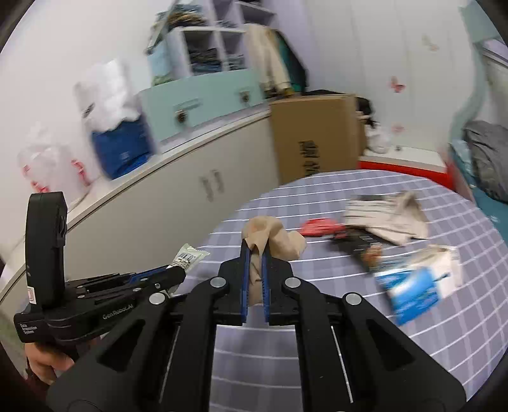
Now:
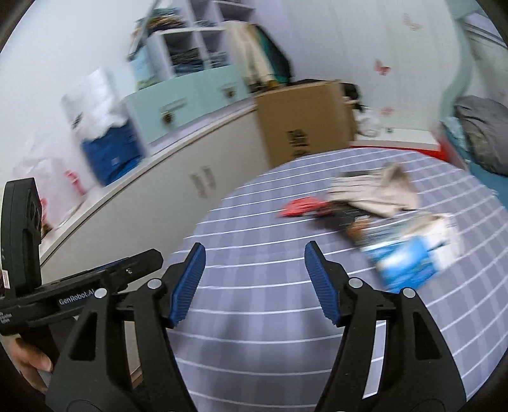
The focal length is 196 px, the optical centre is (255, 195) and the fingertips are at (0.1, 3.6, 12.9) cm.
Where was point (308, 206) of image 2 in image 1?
[325, 228]
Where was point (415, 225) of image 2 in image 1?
[424, 256]
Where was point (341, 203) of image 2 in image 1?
[357, 229]
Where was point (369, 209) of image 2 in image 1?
[383, 236]
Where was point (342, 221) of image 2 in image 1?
[357, 246]
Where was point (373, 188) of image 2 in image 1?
[387, 215]
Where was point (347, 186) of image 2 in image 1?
[363, 211]
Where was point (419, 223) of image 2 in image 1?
[427, 254]
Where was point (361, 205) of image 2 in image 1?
[375, 231]
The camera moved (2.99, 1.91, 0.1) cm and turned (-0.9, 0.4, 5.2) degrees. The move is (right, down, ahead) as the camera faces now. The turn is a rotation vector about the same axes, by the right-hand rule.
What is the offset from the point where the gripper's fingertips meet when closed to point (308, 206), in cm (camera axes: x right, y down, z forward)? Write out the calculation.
In image 1: (325, 228)
Lens distortion: too large to triangulate
Estimated depth ≈ 27.4 cm
Right of the camera ≈ 7.7 cm
Down from the camera ≈ 1.5 cm
Offset = (right, down, depth) - fingertips = (7.7, 1.5, 27.4) - (0.1, 3.6, 12.9) = (7.6, -2.1, 14.5) cm
If I closed now, would that point be between the fingertips? no
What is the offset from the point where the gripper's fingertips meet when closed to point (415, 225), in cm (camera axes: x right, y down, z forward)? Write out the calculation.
In image 1: (424, 256)
Lens distortion: too large to triangulate
Estimated depth ≈ 16.6 cm
Right of the camera ≈ 18.3 cm
Down from the camera ≈ 3.5 cm
Offset = (right, down, depth) - fingertips = (18.3, 3.5, 16.6) - (0.1, 3.6, 12.9) = (18.2, -0.1, 3.7) cm
If I closed now, would that point be between the fingertips? no
